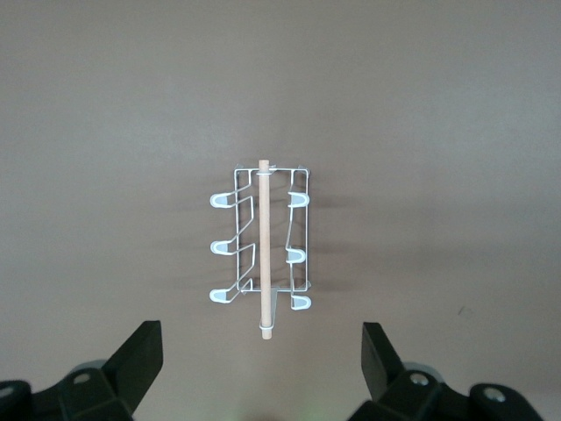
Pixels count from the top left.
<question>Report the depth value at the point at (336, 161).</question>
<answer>61.7 cm</answer>
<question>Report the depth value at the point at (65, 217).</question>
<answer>64.7 cm</answer>
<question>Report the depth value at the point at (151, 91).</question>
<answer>60.9 cm</answer>
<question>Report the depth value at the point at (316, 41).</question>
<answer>58.9 cm</answer>
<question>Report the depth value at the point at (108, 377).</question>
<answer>11.2 cm</answer>
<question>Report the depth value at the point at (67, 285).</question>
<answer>66.7 cm</answer>
